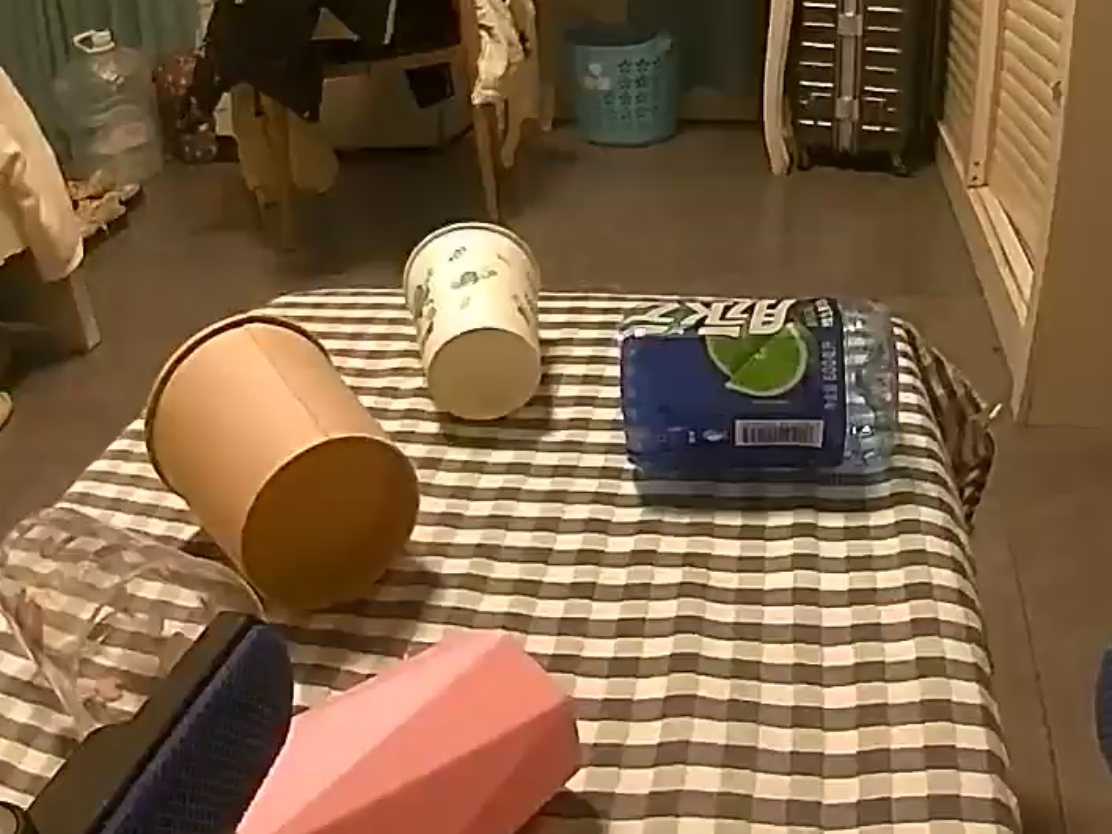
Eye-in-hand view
The distance separating the white paper cup near (467,280) and the brown paper cup near (258,429) is roughly 6.2 inches.
Of the white paper cup near (467,280) and the brown paper cup near (258,429), the one with the larger depth is the white paper cup.
The real width of the white paper cup near (467,280) is roughly 2.3 inches.
